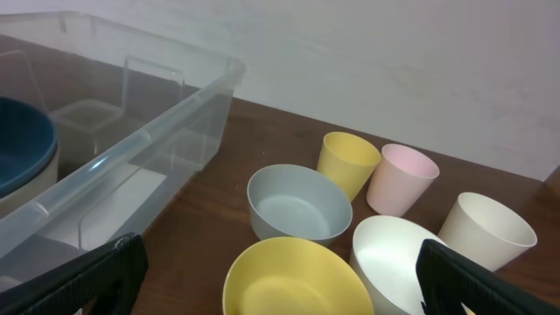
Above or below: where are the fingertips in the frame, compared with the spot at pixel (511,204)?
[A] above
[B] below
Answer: B
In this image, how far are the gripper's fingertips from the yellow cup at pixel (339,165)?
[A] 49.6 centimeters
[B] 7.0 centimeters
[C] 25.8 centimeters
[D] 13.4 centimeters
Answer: C
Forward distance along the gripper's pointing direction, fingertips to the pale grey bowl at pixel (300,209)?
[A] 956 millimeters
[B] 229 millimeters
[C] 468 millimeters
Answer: B
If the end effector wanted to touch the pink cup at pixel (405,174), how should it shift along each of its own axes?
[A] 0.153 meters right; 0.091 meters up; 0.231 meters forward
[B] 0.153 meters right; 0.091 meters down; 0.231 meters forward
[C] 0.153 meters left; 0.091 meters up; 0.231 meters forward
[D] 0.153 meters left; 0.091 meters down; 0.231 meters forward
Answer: B
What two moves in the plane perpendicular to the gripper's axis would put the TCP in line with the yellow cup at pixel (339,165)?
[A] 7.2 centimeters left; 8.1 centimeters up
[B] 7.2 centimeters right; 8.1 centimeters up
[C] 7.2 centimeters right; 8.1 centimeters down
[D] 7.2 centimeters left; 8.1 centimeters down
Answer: C
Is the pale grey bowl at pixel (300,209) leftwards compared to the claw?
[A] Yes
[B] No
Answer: B
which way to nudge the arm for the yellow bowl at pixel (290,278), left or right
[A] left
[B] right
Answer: B
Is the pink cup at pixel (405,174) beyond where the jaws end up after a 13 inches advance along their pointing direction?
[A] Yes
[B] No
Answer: B
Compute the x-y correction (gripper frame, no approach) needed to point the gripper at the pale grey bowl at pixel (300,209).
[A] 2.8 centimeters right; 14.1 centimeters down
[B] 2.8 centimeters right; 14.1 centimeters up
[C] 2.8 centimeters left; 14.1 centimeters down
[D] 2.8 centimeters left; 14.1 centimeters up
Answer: A
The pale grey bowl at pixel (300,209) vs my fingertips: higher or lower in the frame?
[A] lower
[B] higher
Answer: B
